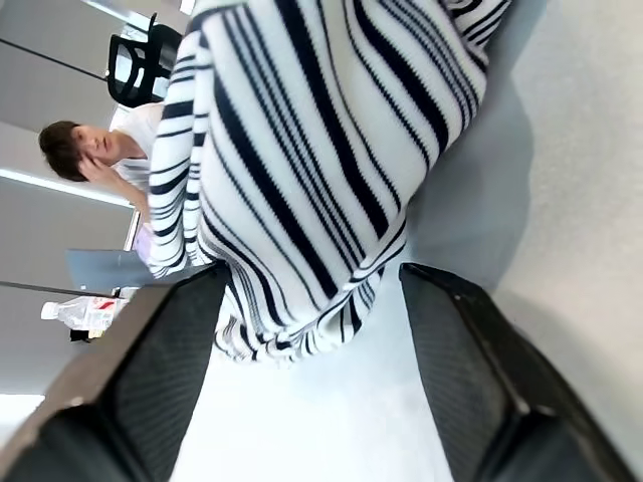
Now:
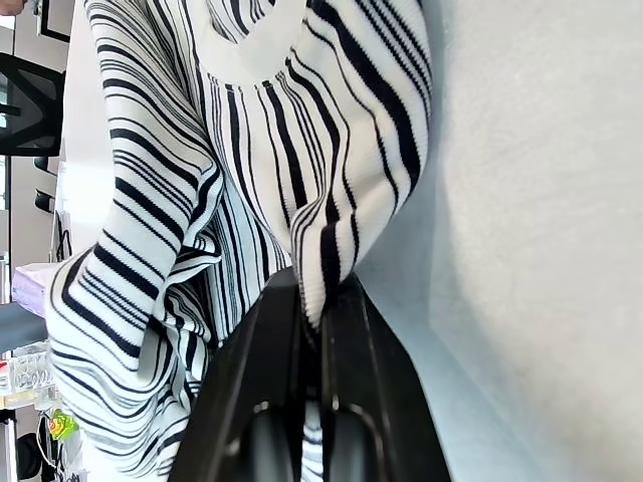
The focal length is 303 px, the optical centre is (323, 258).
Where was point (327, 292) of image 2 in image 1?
moved
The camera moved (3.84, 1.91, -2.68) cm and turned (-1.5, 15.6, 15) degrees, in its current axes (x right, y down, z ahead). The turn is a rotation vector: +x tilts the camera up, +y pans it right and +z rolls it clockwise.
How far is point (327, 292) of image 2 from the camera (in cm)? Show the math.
Same point in image 1: it moved, so can't triangulate
Depth ~ 6.9 cm
